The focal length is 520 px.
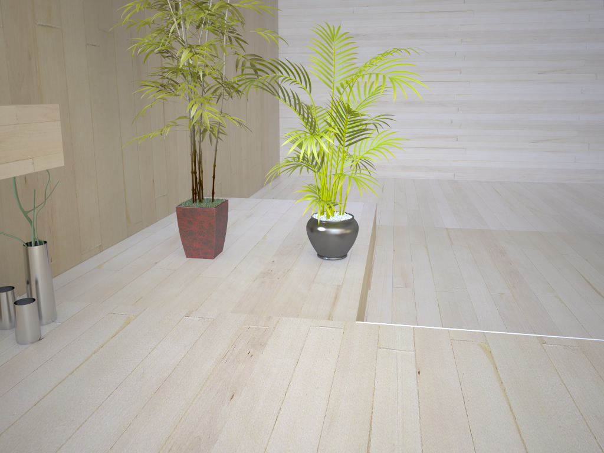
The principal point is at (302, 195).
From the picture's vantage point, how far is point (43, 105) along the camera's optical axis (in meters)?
1.42

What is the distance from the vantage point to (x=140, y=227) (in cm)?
311

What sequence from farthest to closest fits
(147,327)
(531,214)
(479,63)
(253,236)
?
(479,63)
(531,214)
(253,236)
(147,327)

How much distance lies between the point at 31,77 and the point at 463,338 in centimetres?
194

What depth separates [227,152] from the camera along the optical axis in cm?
469

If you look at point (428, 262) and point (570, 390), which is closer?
point (570, 390)

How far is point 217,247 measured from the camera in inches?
102

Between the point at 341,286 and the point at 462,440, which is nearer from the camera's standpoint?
the point at 462,440

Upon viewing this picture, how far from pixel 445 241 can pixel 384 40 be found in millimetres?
3337

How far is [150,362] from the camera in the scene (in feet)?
5.21

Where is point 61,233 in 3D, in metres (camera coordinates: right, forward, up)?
(-1.09, 2.36, -0.18)

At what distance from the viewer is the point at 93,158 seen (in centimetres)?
260

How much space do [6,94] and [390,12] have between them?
5.09 metres

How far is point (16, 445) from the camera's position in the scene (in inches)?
47.8

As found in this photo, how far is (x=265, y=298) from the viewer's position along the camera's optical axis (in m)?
2.08

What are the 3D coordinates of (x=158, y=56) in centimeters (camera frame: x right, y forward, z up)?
(-90, 327, 87)

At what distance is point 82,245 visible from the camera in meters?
2.53

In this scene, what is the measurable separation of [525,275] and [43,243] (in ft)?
8.46

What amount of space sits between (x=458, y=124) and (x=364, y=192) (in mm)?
1626

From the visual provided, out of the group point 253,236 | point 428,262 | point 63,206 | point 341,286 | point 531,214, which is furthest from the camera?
point 531,214

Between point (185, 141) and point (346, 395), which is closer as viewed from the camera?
point (346, 395)

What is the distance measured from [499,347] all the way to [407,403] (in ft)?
1.54

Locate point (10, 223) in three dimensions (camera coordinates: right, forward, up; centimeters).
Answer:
(-114, 204, -11)
